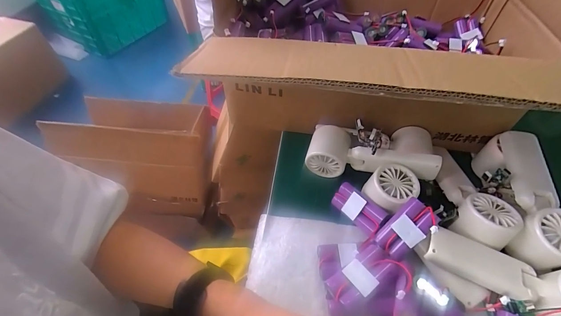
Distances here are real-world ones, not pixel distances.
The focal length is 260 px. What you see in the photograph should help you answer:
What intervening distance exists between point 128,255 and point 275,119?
26.3 cm

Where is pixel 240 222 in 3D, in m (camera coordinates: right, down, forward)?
(-0.130, 0.211, 0.861)

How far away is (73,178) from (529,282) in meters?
0.477

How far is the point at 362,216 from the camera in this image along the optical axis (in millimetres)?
319

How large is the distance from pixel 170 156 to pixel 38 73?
1373mm

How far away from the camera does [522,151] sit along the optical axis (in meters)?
0.330

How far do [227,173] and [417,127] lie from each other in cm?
47.7

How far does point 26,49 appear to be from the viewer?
4.704 ft

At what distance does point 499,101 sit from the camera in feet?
0.691

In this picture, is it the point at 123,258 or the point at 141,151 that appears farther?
the point at 141,151

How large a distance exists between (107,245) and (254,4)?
1.209 feet

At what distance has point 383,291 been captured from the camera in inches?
10.24

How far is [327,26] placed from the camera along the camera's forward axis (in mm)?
403

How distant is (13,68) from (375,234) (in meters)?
2.013

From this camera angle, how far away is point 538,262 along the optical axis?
274 mm

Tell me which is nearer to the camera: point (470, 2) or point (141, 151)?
point (470, 2)

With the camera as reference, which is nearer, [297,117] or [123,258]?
[123,258]

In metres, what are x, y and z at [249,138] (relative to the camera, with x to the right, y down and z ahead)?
(-0.072, -0.044, 0.606)

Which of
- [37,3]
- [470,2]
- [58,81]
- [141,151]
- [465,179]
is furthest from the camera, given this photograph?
[37,3]

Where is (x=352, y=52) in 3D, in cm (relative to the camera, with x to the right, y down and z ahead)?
(8.0, -11.6, 29.1)

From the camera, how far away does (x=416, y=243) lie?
0.278 m

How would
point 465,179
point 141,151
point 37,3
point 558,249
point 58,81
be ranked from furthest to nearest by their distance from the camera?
point 37,3, point 58,81, point 141,151, point 465,179, point 558,249

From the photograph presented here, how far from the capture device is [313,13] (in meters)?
0.427
